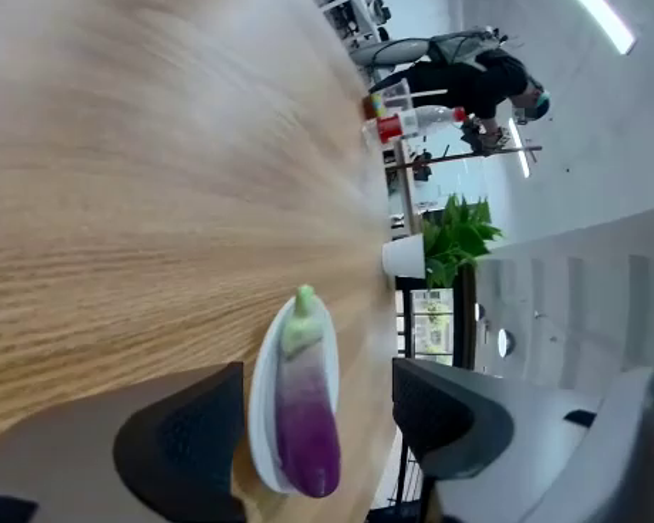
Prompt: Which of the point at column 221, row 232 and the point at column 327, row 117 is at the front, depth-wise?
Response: The point at column 221, row 232 is closest.

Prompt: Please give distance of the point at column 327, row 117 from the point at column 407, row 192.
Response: 1406 millimeters

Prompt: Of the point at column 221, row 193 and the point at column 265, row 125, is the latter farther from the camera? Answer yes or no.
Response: yes

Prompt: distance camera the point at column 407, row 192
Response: Around 1497 millimeters.

